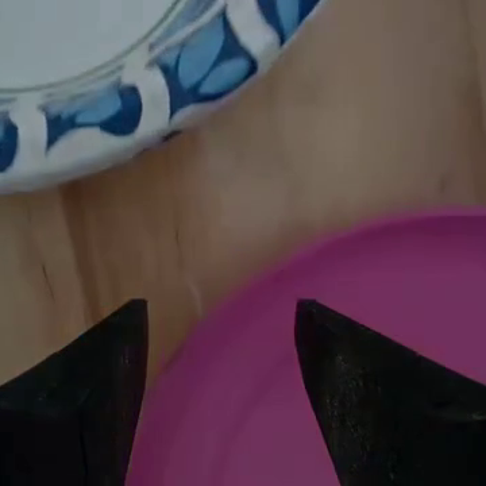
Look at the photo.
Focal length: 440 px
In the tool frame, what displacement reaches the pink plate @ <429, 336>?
2.7 in to the right / 0.8 in down / 1.1 in forward

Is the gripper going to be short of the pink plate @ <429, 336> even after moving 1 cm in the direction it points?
yep

